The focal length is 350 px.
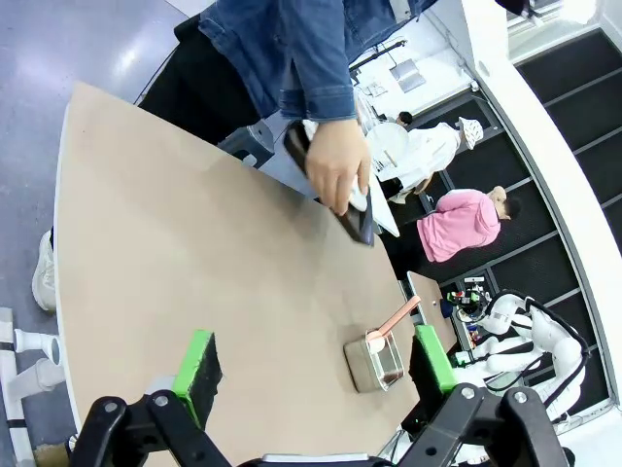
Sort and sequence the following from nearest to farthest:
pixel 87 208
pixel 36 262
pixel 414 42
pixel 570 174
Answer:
pixel 87 208, pixel 36 262, pixel 570 174, pixel 414 42

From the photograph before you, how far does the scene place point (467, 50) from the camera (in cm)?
347.2

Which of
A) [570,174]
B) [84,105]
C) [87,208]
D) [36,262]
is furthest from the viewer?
[570,174]

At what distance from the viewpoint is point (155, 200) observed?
40.0cm

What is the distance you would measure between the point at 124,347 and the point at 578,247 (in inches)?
172.53

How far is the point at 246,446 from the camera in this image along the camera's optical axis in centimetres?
35.1

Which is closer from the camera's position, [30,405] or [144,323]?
[144,323]

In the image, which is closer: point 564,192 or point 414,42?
point 564,192

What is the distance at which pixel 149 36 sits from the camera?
1917 millimetres

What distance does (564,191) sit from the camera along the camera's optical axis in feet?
11.095

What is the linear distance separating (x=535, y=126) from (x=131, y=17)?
14.271ft

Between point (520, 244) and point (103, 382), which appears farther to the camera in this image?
point (520, 244)

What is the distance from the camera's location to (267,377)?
1.451ft

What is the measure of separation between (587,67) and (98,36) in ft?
17.064

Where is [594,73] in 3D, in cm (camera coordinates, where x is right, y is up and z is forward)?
(368.3, 214.3, 312.7)

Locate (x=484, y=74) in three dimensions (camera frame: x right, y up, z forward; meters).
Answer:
(2.305, 2.173, 3.933)

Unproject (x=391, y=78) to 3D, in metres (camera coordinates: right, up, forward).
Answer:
(1.026, 2.032, 4.088)

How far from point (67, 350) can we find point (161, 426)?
222mm

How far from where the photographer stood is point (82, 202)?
30.3 cm

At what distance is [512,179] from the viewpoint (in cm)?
391.1

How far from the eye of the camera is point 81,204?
301 millimetres

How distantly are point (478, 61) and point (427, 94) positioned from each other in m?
0.821

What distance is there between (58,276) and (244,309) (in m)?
0.257
